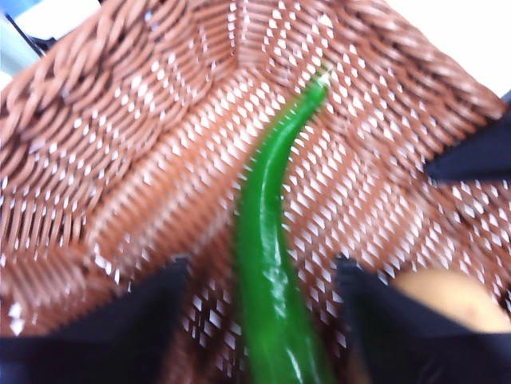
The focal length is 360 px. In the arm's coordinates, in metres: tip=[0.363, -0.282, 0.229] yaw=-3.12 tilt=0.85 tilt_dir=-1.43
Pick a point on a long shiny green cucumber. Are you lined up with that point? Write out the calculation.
Long shiny green cucumber: pixel (267, 271)
Going straight down, the gripper lands at: (265, 273)
Offset right in the picture ≈ 0.001 m
Offset up in the picture ≈ 0.001 m
Picture right, in the arm's axes = (cos(yaw), sin(yaw)) = (cos(-3.12), sin(-3.12)) = (-1.000, -0.022)
Picture up, in the arm's axes = (-sin(yaw), cos(yaw)) = (0.022, -1.000)
Move = offset right × picture right + offset up × picture up = 0.001 × (-1.000, -0.022) + 0.001 × (0.022, -1.000) = (-0.001, -0.001) m
Target = tip + move = (0.363, -0.282) + (-0.001, -0.001) = (0.362, -0.283) m
Length of the move = √((-0.001)² + (-0.001)²) = 0.001 m
Lined up (within 0.02 m)? 0.001 < 0.02, so yes
